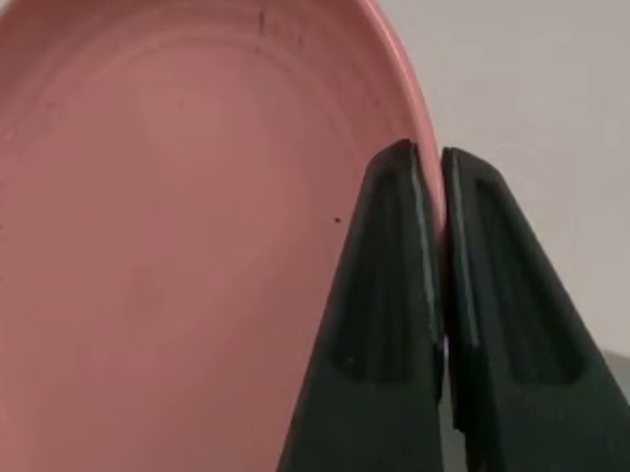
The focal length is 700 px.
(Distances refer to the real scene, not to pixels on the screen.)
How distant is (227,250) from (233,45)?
0.048 m

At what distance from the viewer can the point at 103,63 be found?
0.608ft

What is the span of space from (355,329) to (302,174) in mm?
70

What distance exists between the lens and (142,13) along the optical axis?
177mm

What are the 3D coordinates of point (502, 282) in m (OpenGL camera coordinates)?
(0.025, -0.006, -0.091)

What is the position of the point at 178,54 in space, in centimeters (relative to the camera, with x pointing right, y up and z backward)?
(-3.4, 4.5, -17.4)

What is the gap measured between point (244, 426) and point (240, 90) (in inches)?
2.97

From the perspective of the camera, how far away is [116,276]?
0.180 metres

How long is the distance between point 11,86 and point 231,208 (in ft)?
0.252

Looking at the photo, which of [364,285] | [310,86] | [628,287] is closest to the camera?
[364,285]

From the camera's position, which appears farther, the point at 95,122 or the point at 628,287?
the point at 628,287

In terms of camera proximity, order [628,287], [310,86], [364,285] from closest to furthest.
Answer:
[364,285], [310,86], [628,287]

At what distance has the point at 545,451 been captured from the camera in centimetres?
7.0

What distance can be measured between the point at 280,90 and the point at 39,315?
0.091 m

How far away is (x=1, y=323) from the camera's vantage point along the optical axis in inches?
7.77

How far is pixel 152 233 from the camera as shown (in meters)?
0.176

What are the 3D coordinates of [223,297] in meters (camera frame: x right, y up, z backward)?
(-0.020, -0.014, -0.163)

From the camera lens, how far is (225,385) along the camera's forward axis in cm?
15.8

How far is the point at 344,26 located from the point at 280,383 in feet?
0.247

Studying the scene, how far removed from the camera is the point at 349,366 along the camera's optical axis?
0.082 metres

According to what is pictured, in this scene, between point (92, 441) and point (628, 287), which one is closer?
point (92, 441)

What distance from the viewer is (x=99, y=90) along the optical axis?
0.186 meters

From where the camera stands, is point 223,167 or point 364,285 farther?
point 223,167
